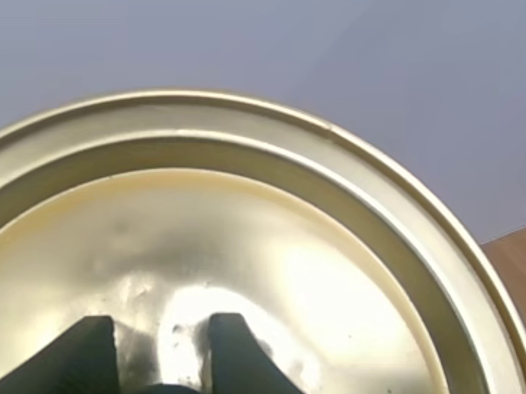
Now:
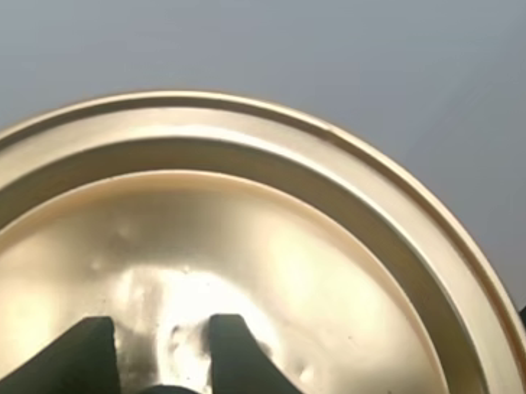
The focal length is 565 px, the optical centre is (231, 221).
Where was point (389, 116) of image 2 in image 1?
out of view
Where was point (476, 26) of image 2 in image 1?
out of view
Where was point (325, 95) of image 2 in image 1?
out of view
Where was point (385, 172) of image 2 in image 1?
moved
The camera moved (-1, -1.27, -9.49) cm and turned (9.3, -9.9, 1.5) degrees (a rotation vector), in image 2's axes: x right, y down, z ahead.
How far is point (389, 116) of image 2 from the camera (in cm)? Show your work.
In image 1: out of view, so can't triangulate
Depth ≈ 38.4 cm
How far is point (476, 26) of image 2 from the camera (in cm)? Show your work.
In image 1: out of view, so can't triangulate
Depth ≈ 36.6 cm
